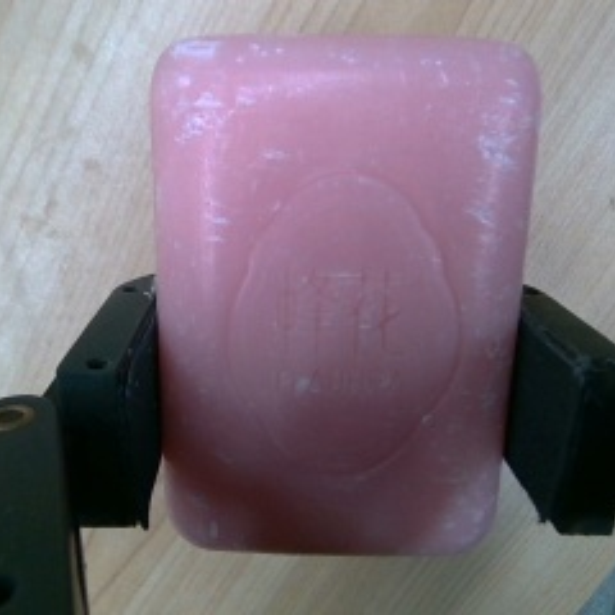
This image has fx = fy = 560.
**In the real world, how wide is the pink rectangular soap bar in millimeters? No need to be exact.**
48

**How big is the pink rectangular soap bar along its longest side in millimeters? No need to be exact.**
70

